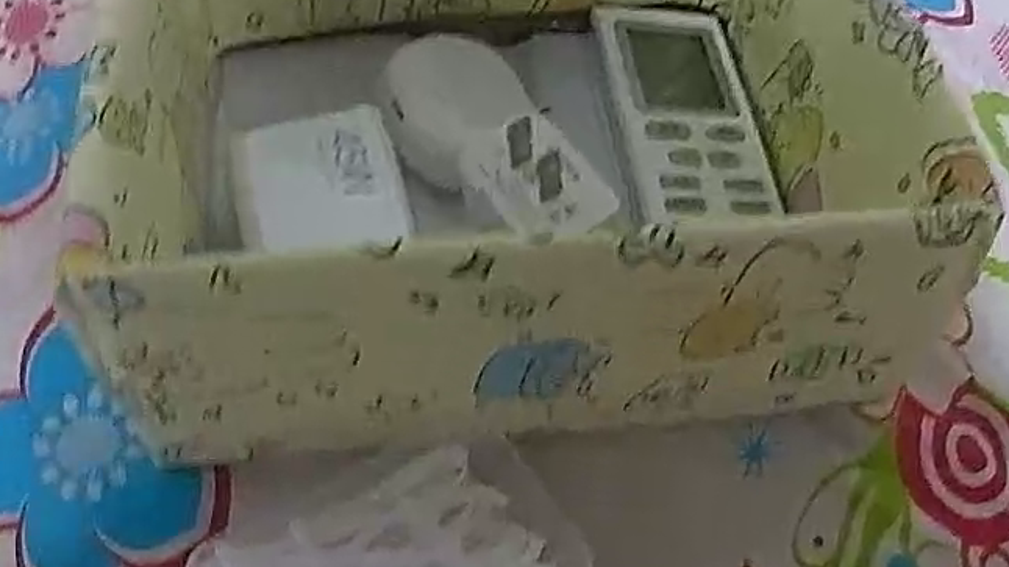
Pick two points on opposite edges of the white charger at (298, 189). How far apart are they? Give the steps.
Actual span ≈ 4.6 cm
Edges: (234, 203), (401, 169)
Span in the image = √((401 - 234)² + (203 - 169)²) = 170 px
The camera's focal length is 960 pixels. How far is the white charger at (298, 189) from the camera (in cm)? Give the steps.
Distance = focal length × actual span / span in the image = 960 × 4.6 / 170 = 26.0 cm
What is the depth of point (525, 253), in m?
0.170
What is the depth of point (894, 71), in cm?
20.7
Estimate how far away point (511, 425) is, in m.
0.241
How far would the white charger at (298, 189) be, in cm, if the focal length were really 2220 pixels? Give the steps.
Distance = focal length × actual span / span in the image = 2220 × 4.6 / 170 = 60.1 cm
